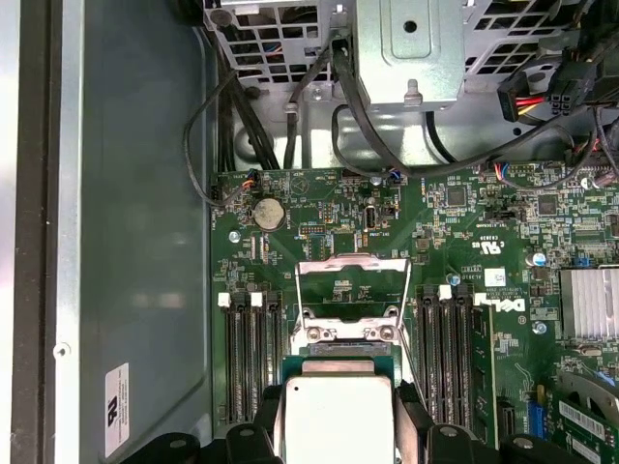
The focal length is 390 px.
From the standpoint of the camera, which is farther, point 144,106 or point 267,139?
point 267,139

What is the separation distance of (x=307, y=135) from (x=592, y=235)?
0.199 metres

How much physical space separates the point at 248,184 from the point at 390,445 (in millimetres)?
161

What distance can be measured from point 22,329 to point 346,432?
0.374 ft

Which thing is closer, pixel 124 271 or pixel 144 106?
pixel 124 271

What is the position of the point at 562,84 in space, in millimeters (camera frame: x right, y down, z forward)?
(113, -68, 168)

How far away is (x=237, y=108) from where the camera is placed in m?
0.269

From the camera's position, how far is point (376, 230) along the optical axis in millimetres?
252

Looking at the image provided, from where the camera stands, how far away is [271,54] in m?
0.229

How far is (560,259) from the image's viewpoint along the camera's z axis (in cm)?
24.4

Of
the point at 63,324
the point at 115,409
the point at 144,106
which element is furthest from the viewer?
the point at 144,106

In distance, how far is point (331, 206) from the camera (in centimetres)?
25.4

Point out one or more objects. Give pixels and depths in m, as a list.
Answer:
- cpu (338,417): 0.147 m

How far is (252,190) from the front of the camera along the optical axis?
0.842ft

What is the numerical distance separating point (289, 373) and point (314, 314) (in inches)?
3.83

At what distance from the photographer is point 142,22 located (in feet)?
0.562

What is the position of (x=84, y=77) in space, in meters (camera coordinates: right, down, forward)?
(-0.066, -0.047, 0.112)

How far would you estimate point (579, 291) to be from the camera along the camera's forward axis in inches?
9.25
